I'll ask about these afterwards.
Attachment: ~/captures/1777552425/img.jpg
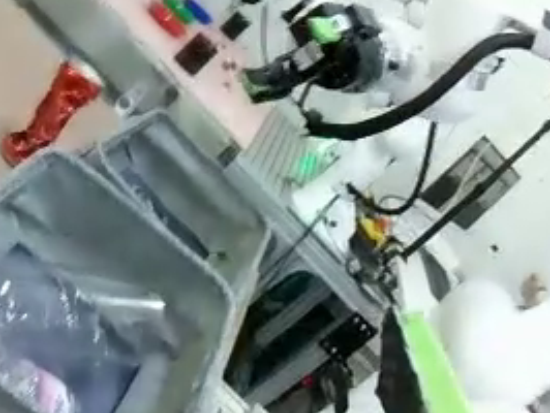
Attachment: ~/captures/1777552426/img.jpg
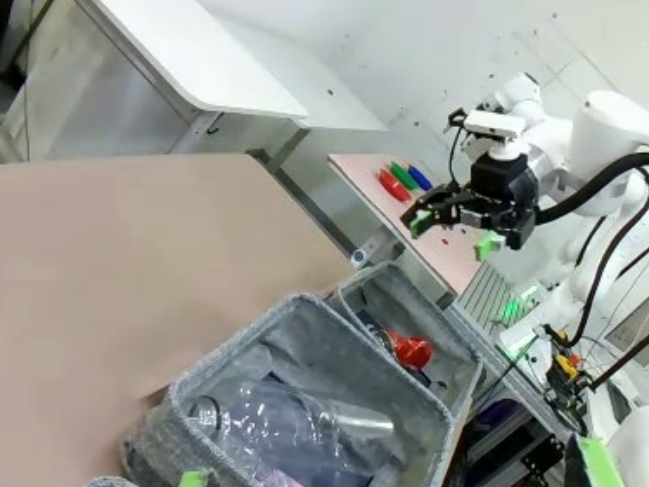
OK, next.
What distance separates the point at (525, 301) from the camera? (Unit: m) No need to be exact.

2.4 meters.

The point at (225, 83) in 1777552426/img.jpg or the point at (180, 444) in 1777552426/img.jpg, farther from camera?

The point at (225, 83) in 1777552426/img.jpg.

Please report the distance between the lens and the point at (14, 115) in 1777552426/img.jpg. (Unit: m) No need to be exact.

2.1 meters.

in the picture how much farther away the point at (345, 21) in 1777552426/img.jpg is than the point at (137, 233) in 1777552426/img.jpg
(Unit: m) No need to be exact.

2.5 meters.

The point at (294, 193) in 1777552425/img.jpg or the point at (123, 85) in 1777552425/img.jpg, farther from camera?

The point at (123, 85) in 1777552425/img.jpg.

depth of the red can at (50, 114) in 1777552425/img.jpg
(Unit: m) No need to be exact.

0.7 meters.

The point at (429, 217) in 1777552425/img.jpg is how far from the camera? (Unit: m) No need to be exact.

2.7 meters.

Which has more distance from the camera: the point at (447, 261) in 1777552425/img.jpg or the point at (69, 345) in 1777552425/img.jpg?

The point at (447, 261) in 1777552425/img.jpg.

